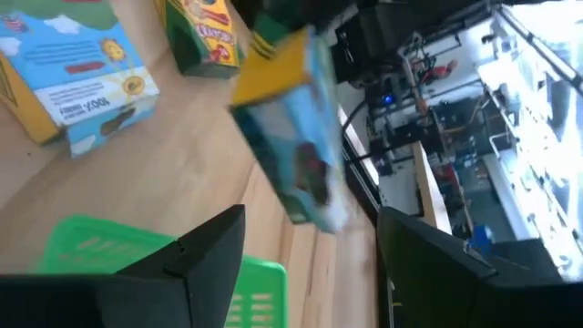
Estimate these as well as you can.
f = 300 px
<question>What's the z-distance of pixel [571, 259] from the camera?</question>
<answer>~292.4 cm</answer>
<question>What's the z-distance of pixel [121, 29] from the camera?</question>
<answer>~18.8 cm</answer>
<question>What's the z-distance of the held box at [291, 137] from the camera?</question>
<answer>~9.6 cm</answer>
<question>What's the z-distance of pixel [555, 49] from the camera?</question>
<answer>~305.6 cm</answer>
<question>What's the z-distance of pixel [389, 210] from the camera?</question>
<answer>~9.8 cm</answer>
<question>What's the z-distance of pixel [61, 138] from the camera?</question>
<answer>~16.2 cm</answer>
